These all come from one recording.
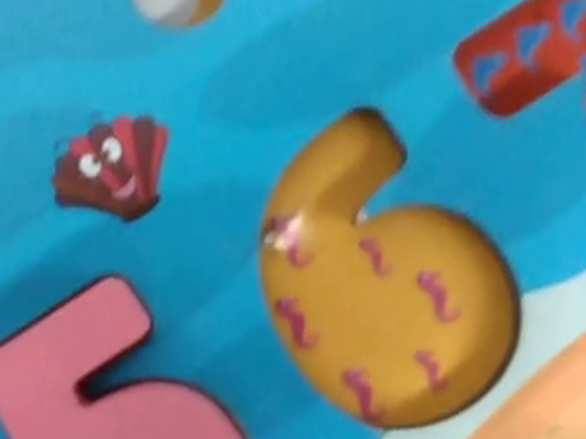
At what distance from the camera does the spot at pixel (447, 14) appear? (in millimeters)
163 millimeters
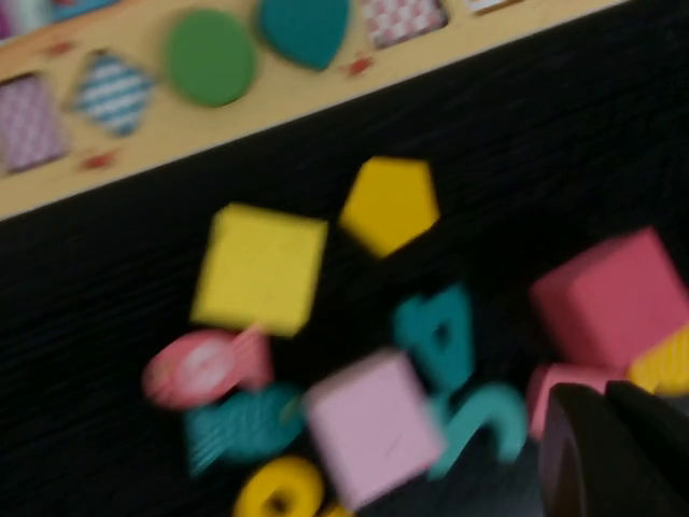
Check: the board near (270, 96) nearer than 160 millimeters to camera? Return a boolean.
False
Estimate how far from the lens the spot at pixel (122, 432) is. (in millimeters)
239 millimeters
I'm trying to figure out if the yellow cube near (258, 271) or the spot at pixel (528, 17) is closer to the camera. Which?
The yellow cube near (258, 271)
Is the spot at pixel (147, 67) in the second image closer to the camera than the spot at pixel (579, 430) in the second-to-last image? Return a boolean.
False
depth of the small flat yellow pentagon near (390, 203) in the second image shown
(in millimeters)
250 millimeters
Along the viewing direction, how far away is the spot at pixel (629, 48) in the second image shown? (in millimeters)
281 millimeters
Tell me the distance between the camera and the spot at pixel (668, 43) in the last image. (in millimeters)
285 millimeters
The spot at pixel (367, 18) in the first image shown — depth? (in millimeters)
161 millimeters
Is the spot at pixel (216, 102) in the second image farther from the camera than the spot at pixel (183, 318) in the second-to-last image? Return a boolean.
True
